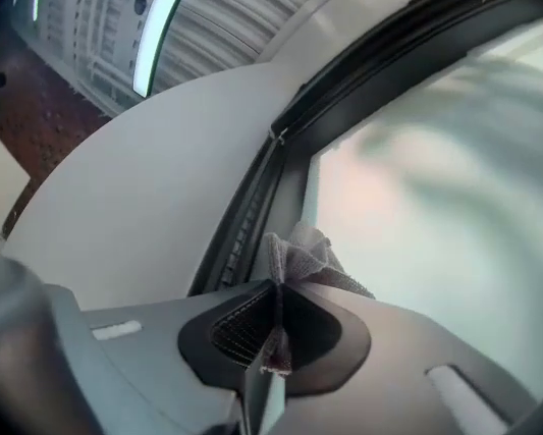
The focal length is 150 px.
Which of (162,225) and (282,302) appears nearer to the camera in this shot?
(282,302)

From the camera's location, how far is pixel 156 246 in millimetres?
193

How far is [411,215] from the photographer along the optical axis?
106mm

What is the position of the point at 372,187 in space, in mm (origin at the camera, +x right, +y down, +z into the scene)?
(118, -33, 156)

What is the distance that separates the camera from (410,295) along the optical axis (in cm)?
8.1

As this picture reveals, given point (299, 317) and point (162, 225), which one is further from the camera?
point (162, 225)

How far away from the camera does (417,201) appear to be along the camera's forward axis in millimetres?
105

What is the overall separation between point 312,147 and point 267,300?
1.037ft

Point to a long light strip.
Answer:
(160, 25)

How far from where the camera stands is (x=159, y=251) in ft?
0.63

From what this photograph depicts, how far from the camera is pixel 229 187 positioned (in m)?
0.29

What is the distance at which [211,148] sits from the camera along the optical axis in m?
0.30

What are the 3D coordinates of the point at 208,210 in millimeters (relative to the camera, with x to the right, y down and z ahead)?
(-108, -11, 255)

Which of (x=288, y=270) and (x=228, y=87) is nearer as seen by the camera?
(x=288, y=270)

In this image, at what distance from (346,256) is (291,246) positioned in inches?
2.76

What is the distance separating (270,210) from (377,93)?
0.27 metres

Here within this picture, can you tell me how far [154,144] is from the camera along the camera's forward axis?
22.9 cm

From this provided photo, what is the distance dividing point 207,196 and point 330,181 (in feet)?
0.69
